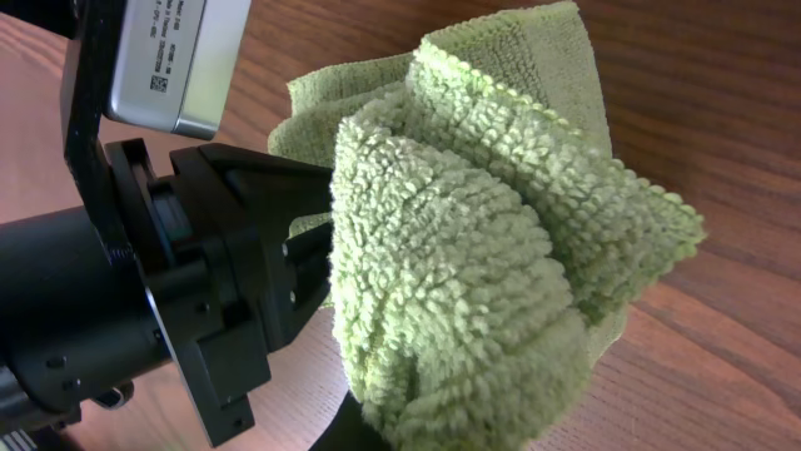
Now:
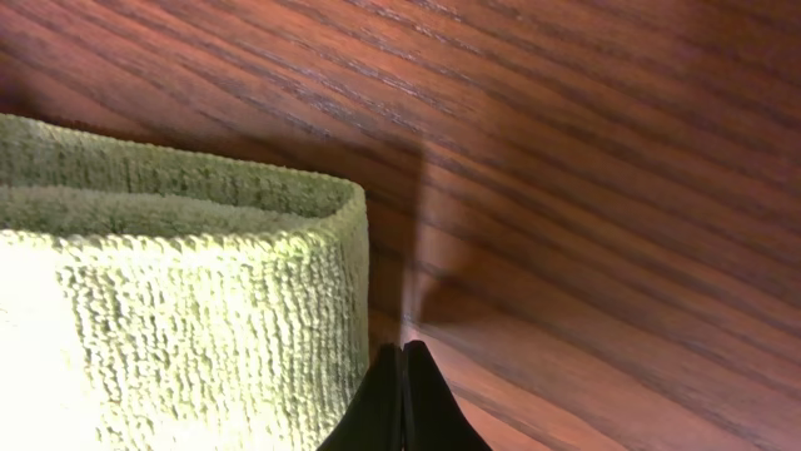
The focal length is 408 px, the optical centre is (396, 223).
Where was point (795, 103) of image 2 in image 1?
out of view
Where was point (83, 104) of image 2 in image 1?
[285, 58]
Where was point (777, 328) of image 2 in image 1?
[650, 136]
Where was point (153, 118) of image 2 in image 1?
[314, 59]
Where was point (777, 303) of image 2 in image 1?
[647, 119]
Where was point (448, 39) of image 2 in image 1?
out of view
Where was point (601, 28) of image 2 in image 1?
out of view
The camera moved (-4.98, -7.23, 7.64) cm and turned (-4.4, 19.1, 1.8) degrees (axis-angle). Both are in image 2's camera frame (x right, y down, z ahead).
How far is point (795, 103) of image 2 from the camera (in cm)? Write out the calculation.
Match in image 1: out of view, so can't triangulate
Depth by eye ≈ 8.3 cm
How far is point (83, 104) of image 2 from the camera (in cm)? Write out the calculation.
Match in image 1: (285, 58)
Lens distortion: small
Without the rotation = (285, 58) rotated by (4.4, -19.1, -1.8) degrees = (102, -6)
Shift in y = -6 - 104 = -110 px
Pixels from centre = -6 - 223 = -229 px
Depth = (focal length * move down - pixels from centre * move ahead) / shift = (408 * (-7.23) - (-229) * 7.64) / (-110) = (-2949.84 - (-1749.56)) / (-110) = -1200.28 / (-110) = 10.9 cm
